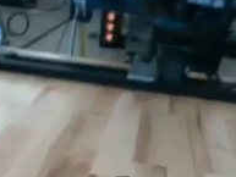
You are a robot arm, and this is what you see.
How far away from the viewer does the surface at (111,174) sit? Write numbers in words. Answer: Thirty-nine centimetres
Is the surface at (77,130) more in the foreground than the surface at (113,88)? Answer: Yep
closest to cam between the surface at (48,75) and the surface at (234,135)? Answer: The surface at (234,135)
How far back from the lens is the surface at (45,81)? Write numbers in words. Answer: Sixty-one centimetres
